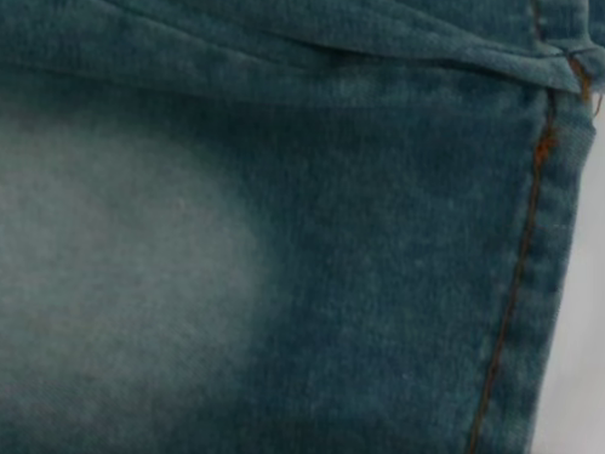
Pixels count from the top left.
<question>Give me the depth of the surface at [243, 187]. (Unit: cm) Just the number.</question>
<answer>21.8</answer>
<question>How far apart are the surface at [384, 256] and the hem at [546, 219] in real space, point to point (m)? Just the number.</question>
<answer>0.050</answer>
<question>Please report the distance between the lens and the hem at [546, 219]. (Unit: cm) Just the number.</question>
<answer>21.7</answer>
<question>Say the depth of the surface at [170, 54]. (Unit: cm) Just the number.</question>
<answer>19.9</answer>
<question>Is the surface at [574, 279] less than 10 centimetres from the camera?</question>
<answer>no</answer>
